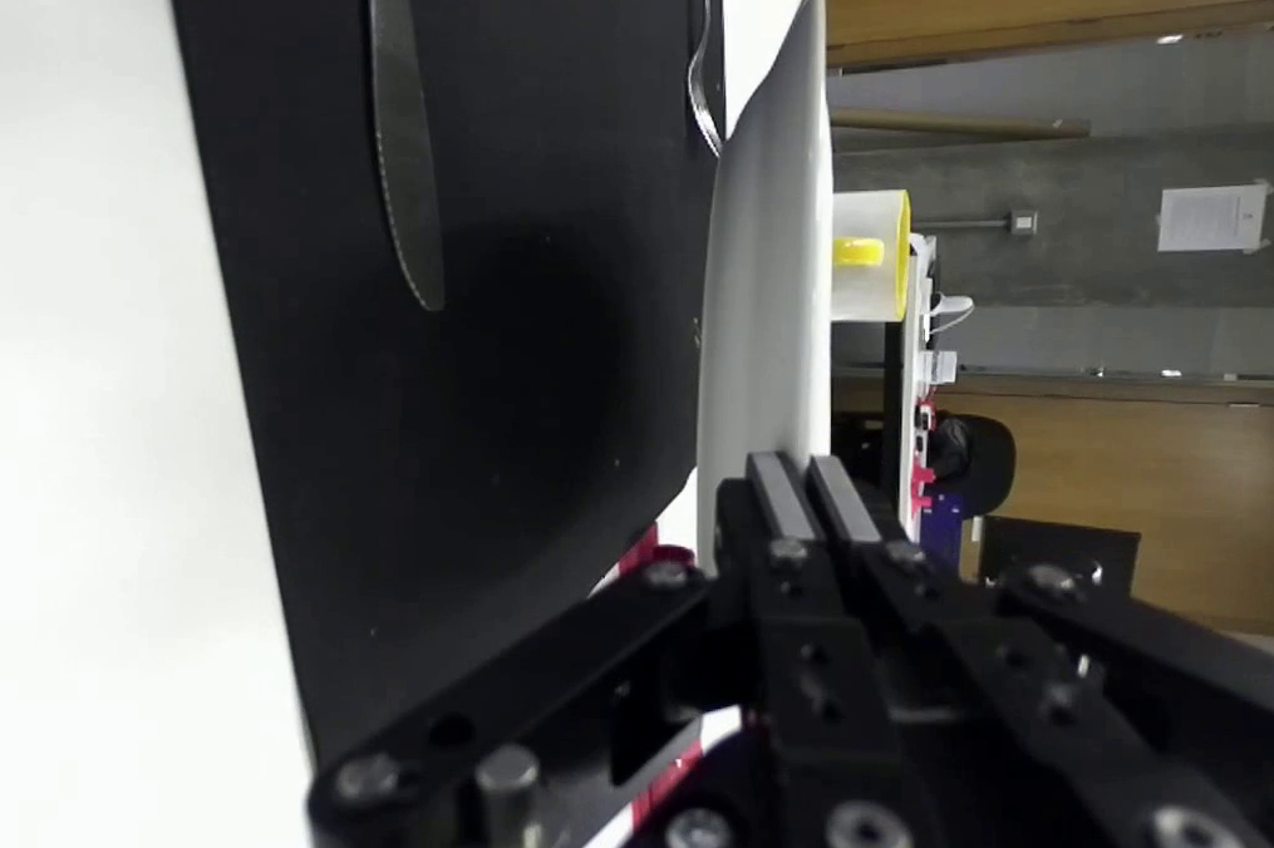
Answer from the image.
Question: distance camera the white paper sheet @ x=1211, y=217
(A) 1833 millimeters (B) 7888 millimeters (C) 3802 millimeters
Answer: C

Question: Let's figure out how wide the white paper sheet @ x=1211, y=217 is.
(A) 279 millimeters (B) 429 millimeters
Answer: A

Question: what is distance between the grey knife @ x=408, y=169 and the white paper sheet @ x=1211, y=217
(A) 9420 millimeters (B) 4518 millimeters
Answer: B

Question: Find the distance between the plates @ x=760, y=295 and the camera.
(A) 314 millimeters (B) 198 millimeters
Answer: B

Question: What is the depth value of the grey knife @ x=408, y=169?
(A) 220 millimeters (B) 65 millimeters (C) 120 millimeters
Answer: A

